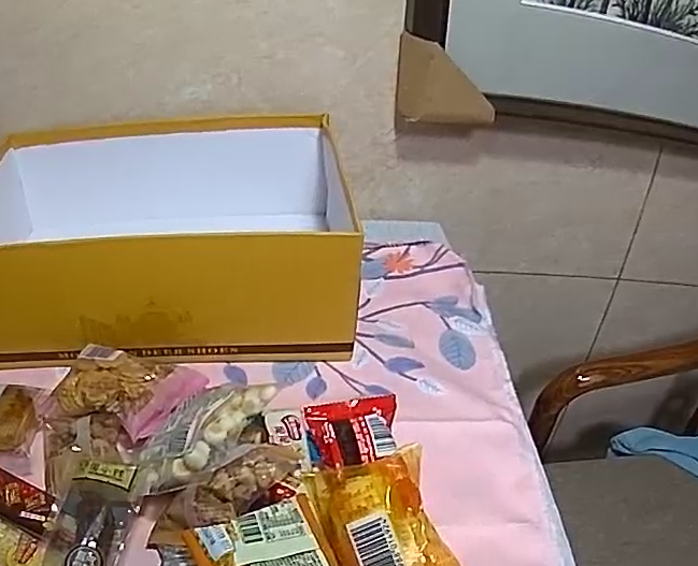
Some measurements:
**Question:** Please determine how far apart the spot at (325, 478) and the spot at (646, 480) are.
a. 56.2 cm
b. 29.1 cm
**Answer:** a. 56.2 cm

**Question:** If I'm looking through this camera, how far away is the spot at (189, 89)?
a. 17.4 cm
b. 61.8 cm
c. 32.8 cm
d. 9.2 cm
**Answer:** b. 61.8 cm

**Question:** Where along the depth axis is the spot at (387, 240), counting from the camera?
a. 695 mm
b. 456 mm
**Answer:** a. 695 mm

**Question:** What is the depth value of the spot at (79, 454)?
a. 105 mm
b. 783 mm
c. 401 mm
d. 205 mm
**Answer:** c. 401 mm

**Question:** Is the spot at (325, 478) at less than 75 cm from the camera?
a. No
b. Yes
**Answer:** b. Yes

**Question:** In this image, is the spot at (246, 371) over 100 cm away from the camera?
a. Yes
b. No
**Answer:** b. No

